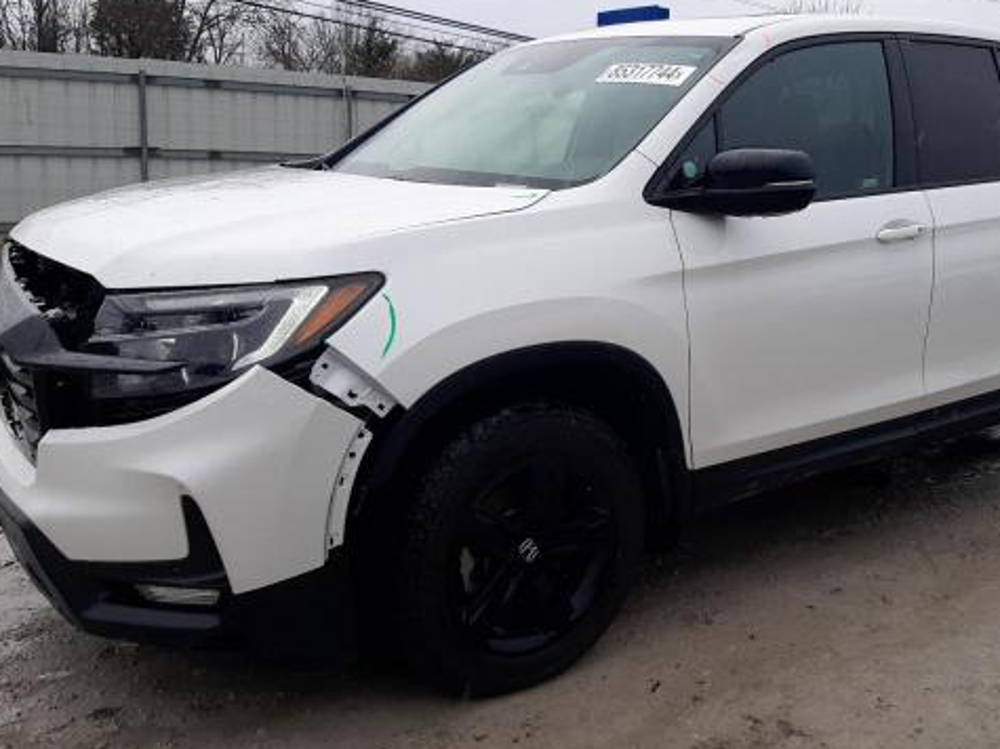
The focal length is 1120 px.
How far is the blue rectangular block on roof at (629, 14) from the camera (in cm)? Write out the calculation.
Edges: (596, 18), (670, 11)
True size ≈ 32.1 cm
Size in pixels = √((670 − 596)² + (18 − 11)²) = 74 px
Distance = focal length × true size / size in pixels = 1120 × 32.1 / 74 = 485.8 cm
